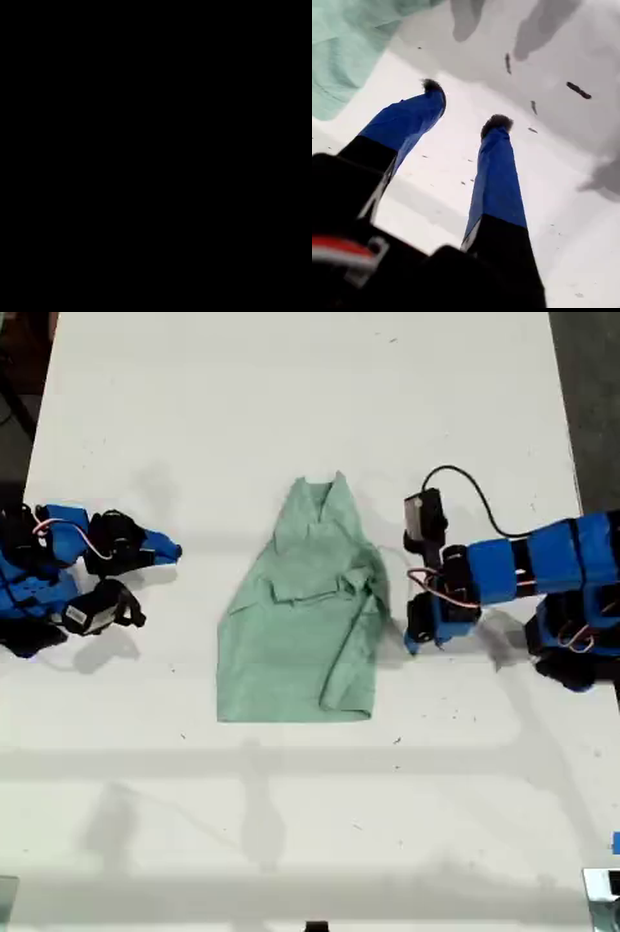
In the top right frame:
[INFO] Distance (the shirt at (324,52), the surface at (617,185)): 212 mm
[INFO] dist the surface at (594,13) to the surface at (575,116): 60 mm
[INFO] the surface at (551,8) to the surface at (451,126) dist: 101 mm
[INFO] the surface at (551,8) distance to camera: 157 mm
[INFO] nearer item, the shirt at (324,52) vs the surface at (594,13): the surface at (594,13)
